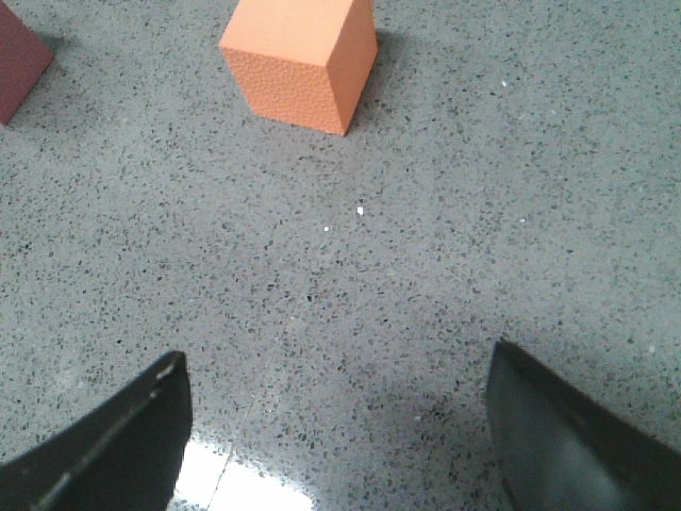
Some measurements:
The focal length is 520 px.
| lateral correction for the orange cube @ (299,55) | left |
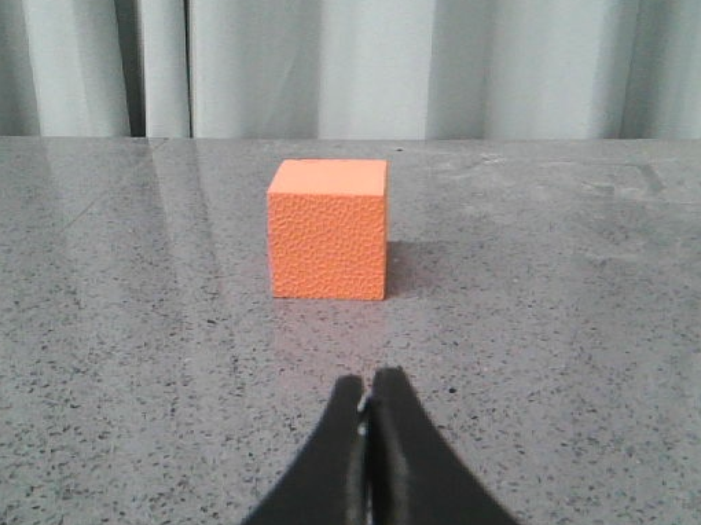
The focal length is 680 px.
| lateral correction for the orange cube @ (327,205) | left |
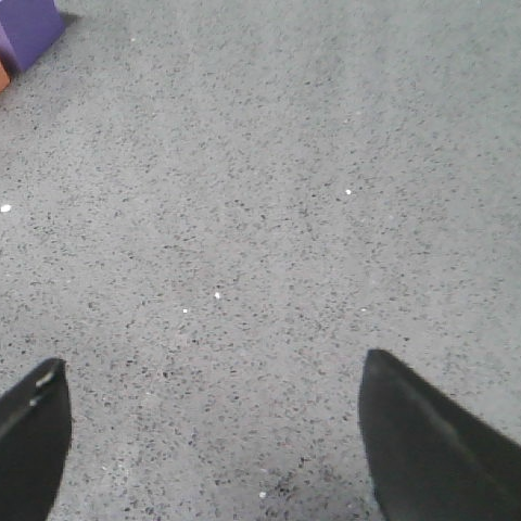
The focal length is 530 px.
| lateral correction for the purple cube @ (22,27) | left |
